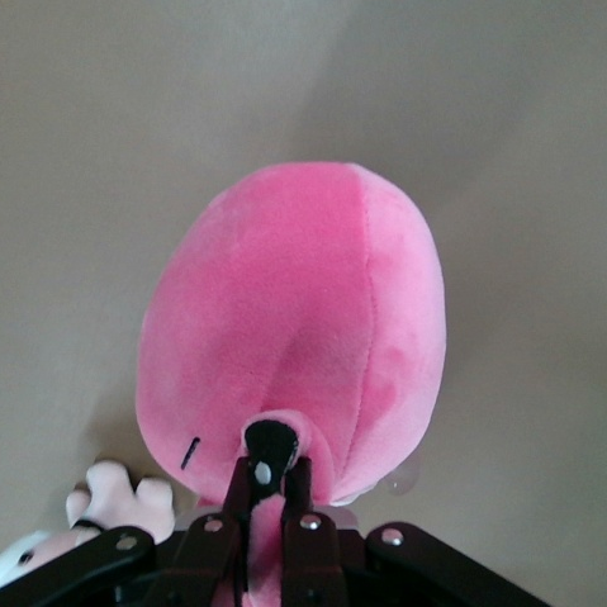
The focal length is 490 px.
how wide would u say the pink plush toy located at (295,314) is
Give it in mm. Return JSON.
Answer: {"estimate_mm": 117}
